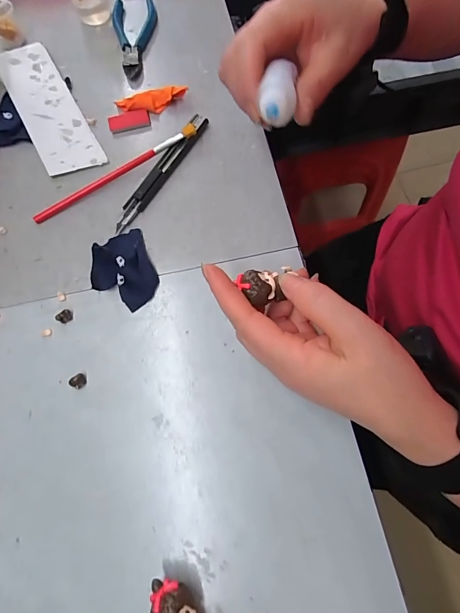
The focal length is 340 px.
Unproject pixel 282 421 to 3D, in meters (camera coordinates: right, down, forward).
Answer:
(0.038, 0.081, 0.251)

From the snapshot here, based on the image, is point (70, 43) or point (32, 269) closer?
point (32, 269)

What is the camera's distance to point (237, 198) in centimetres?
30.6

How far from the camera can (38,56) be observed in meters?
0.36

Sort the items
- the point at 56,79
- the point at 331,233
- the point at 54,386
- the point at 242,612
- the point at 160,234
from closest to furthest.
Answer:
the point at 242,612
the point at 54,386
the point at 160,234
the point at 56,79
the point at 331,233

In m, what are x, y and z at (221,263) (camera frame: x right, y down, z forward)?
(-0.006, -0.038, 0.288)

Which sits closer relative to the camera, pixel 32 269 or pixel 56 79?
pixel 32 269

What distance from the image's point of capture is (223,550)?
0.762 feet

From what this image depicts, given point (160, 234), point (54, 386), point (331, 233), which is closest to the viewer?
point (54, 386)

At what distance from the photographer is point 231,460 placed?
0.801 ft

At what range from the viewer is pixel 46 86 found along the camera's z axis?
34.9 centimetres

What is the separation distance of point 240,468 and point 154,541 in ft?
0.23

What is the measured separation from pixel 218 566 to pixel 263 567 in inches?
1.09

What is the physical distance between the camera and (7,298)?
29.3cm

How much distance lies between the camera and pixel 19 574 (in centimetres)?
23.9

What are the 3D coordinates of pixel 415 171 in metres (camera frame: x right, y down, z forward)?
(0.666, -0.486, 1.143)

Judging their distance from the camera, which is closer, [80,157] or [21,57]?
[80,157]

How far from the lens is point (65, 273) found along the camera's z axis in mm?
296

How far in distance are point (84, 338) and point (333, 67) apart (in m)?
0.27

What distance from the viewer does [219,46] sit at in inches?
13.84

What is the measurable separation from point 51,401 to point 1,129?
0.900 feet

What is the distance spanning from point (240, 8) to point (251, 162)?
59.2cm

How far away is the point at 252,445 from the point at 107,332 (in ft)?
0.46
